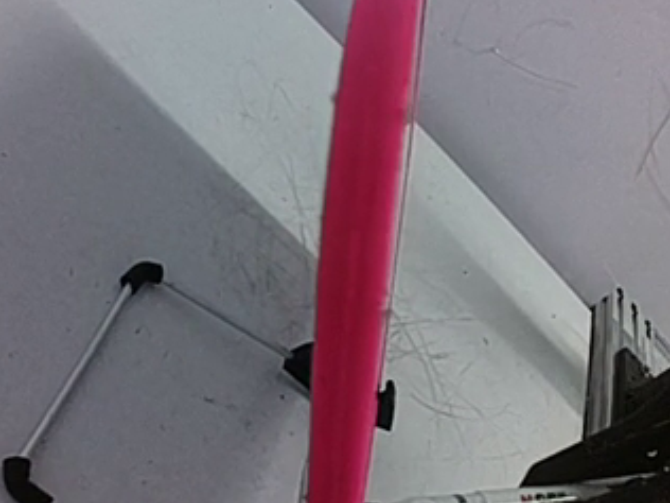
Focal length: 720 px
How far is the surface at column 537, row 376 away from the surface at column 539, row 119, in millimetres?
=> about 285 millimetres
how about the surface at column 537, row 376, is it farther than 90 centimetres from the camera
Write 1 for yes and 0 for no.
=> 0
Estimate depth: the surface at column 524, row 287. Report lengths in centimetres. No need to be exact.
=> about 71 centimetres
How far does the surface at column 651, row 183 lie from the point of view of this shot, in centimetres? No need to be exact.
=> about 73 centimetres
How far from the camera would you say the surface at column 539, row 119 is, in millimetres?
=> about 742 millimetres
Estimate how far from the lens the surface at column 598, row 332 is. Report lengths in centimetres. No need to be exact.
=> about 75 centimetres
